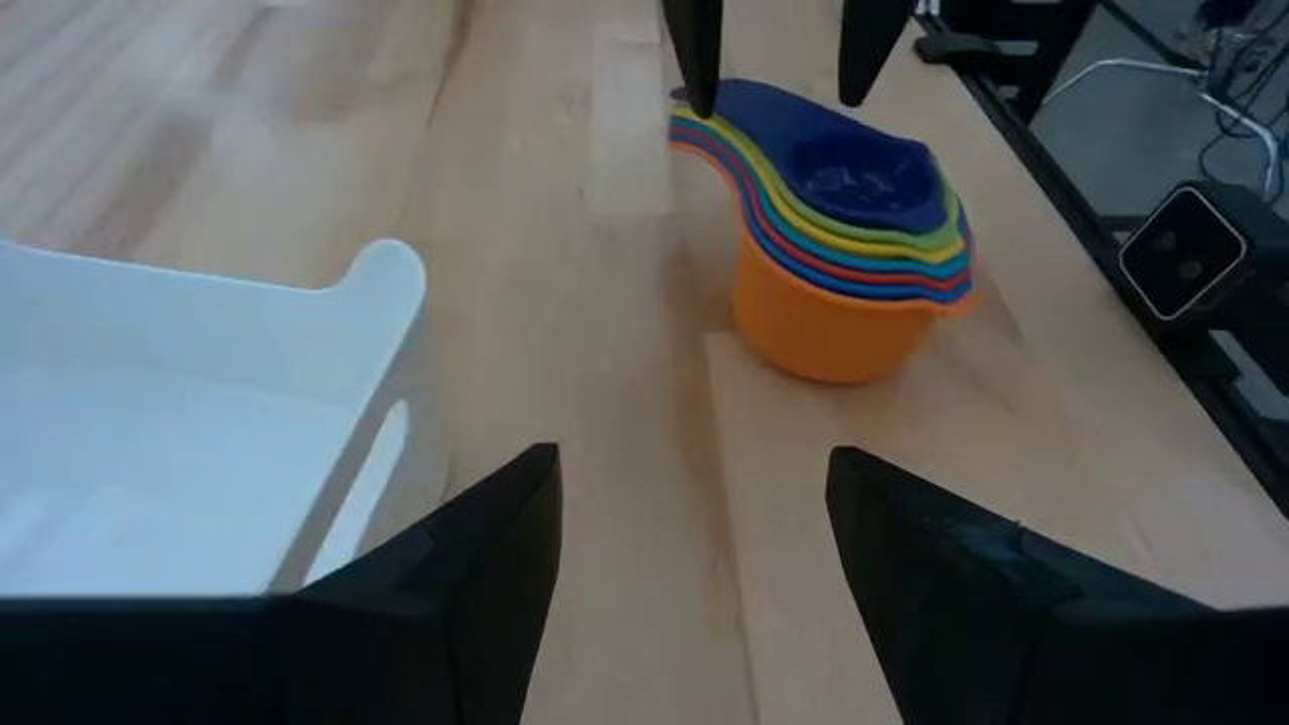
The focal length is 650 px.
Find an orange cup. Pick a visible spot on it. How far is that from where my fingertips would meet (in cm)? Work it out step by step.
Where the fingertips would meet: at (710, 483), depth ≈ 11.0 cm
Orange cup: at (838, 339), depth ≈ 22.6 cm
Forward = object depth - fingertip depth = 22.6 - 11.0 = 11.6 cm
Right of the fingertips ≈ 5.5 cm
Down from the fingertips ≈ -3.0 cm
Distance = √(forward² + right² + down²) = √(11.6² + 5.5² + (-3.0)²) = 13.2 cm
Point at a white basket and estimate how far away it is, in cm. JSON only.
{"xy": [208, 391], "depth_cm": 23.1}
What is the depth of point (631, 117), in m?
0.374
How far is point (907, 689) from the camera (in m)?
0.083
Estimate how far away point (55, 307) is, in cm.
21.2
